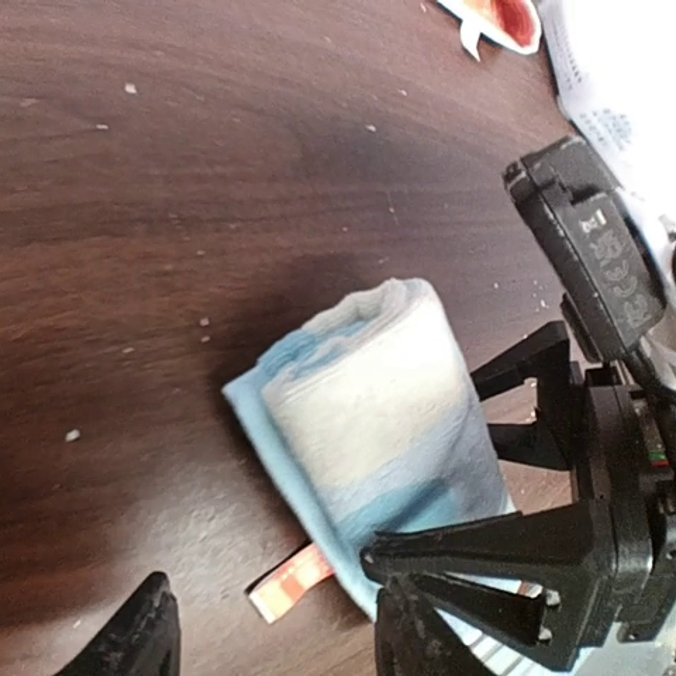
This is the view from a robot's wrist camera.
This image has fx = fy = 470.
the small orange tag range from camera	6 inches
